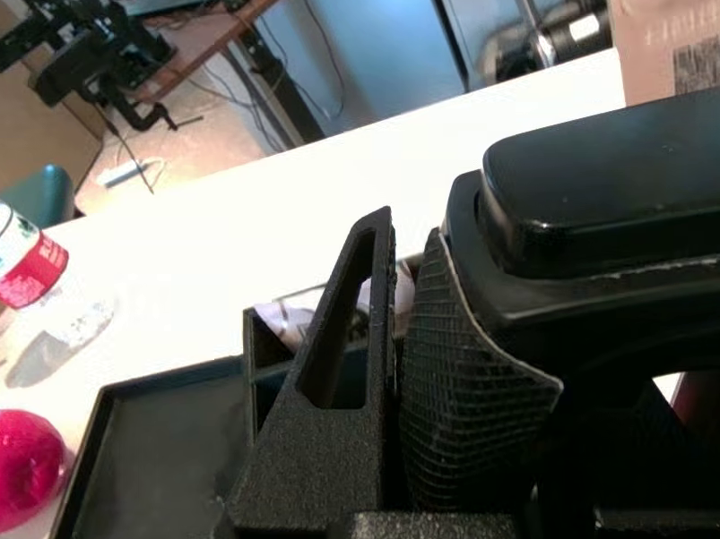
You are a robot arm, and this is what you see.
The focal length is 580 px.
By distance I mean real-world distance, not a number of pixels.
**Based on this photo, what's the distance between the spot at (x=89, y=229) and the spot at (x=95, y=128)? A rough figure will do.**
I'd say 2.56 meters.

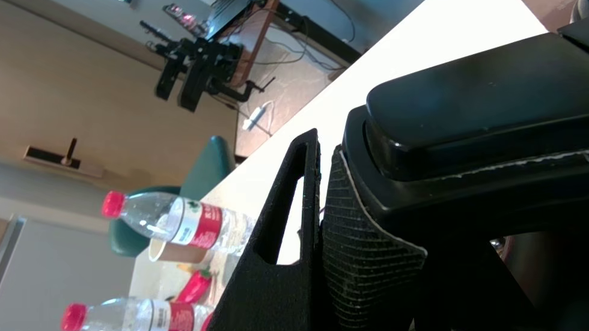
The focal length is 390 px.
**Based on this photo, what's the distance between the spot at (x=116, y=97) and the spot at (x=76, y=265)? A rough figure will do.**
I'd say 1.13 meters.

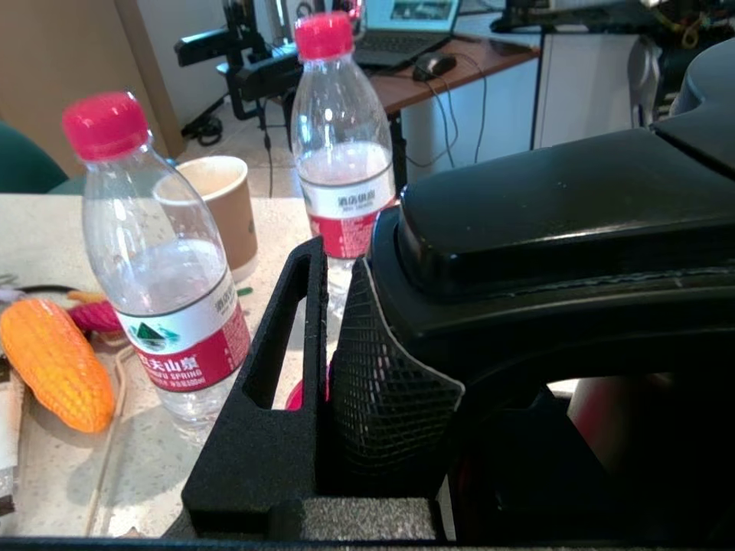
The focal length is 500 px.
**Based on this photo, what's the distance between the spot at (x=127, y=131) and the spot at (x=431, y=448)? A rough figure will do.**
I'd say 0.19 meters.

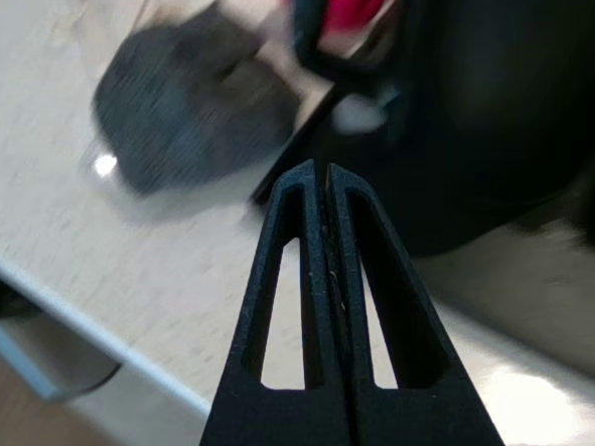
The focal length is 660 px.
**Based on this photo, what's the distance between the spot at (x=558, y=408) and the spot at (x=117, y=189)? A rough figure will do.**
I'd say 0.28 meters.

